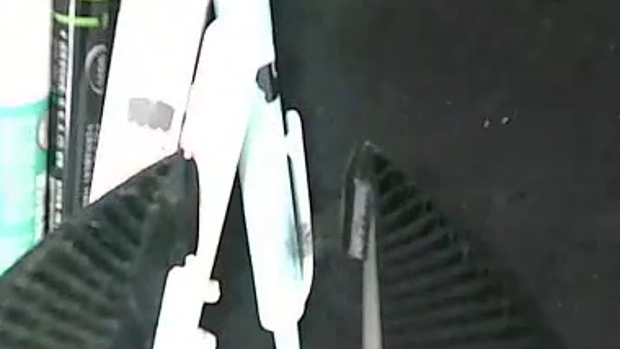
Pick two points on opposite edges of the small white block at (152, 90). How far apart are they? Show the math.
True span ≈ 1.6 cm
Edges: (107, 82), (186, 96)
Apparent span = √((186 - 107)² + (96 - 82)²) = 80 px
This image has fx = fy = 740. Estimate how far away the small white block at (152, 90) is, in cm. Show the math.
Distance from the camera = focal length · true span / apparent span = 740 · 1.6 / 80 = 14.8 cm
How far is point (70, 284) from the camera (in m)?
0.099
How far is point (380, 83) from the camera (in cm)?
16.3
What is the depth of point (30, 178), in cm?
16.1
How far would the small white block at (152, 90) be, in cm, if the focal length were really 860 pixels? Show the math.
Distance from the camera = focal length · true span / apparent span = 860 · 1.6 / 80 = 17.2 cm
